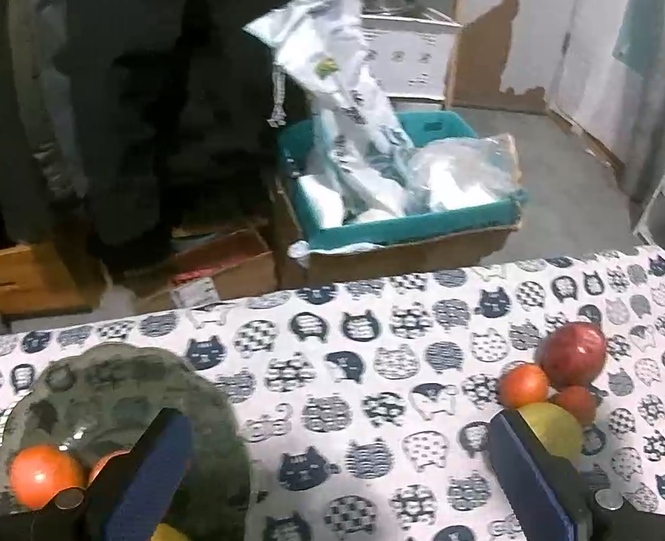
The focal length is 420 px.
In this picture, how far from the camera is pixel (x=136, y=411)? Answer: 0.333 m from the camera.
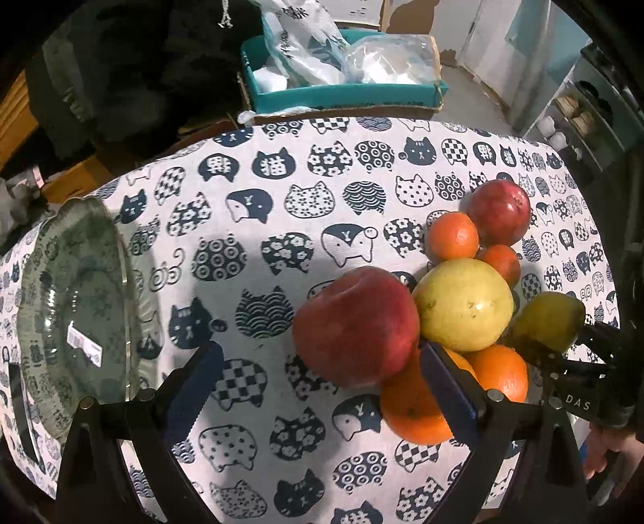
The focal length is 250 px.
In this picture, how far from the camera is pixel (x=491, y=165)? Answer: 0.235 m from the camera.
